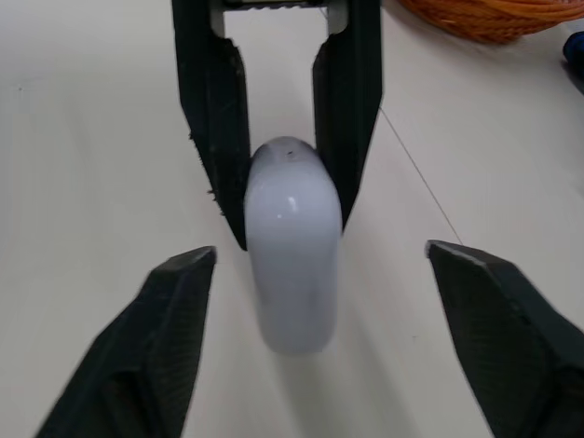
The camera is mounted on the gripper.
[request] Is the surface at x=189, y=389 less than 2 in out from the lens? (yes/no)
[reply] no
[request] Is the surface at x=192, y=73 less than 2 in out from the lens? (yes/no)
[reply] no
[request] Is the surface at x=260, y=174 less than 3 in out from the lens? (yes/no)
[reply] no
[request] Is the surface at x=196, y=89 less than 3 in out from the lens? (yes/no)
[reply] no
